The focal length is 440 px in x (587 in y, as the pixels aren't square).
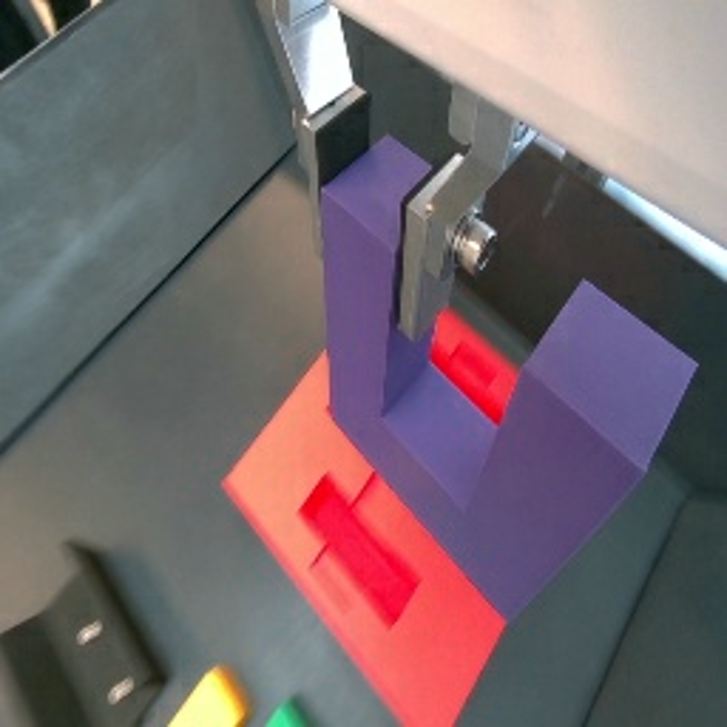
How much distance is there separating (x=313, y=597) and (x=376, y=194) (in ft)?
0.928

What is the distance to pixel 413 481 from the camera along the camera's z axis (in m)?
0.179

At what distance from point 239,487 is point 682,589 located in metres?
0.377

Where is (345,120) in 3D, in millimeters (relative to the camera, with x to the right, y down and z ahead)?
(-3, -54, 132)

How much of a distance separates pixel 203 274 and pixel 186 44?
20.5 centimetres

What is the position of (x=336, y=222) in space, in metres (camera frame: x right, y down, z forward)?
(-0.006, -0.033, 0.138)

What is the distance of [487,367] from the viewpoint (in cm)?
41.3

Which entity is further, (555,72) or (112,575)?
(112,575)

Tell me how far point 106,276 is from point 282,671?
1.211 feet

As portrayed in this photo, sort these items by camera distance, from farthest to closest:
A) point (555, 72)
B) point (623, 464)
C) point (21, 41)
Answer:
point (21, 41) > point (623, 464) > point (555, 72)

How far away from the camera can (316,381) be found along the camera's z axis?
0.416 metres

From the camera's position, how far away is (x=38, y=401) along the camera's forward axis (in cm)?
47.5

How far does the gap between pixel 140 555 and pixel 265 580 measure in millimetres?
125

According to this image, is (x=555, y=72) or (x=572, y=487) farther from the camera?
(x=572, y=487)

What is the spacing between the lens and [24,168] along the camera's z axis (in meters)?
0.457

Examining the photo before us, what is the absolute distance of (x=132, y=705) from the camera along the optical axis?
0.373 m

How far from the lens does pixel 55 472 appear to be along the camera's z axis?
0.455 meters

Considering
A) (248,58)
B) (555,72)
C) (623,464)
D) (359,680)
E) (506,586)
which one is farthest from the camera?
(248,58)

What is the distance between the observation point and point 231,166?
55.4 cm

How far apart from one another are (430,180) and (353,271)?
3.5 cm

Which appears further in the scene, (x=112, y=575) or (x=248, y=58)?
(x=248, y=58)

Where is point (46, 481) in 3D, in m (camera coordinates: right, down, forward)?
(-0.318, 0.092, 0.452)

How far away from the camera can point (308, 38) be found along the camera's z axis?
120mm
